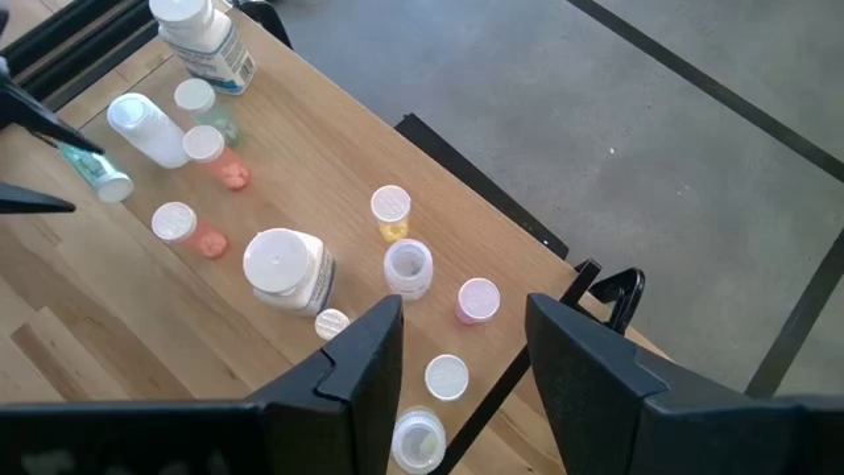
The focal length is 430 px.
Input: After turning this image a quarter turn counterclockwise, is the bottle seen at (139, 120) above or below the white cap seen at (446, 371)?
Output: below
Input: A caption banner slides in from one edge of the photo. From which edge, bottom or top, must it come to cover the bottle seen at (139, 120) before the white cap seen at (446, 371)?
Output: top
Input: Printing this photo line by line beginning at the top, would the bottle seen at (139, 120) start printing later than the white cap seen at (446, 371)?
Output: no
